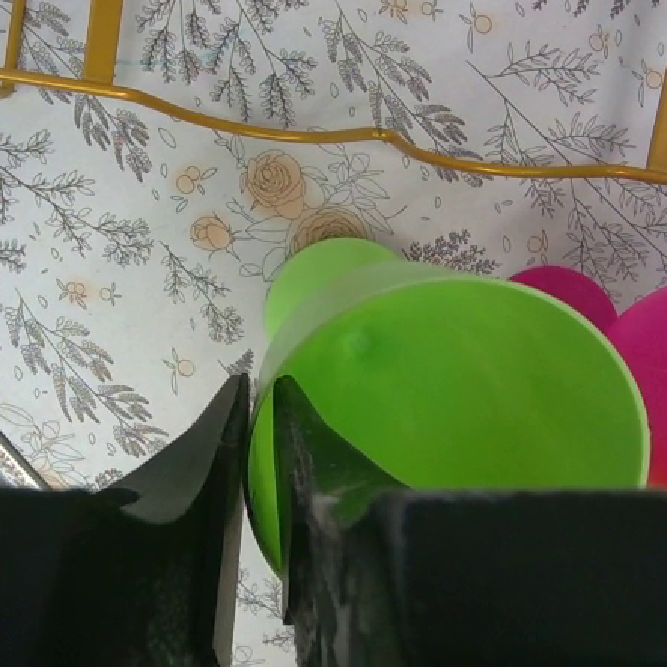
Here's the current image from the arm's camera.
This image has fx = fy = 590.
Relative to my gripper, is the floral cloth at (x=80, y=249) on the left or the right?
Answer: Left
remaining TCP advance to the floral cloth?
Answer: 12.0cm
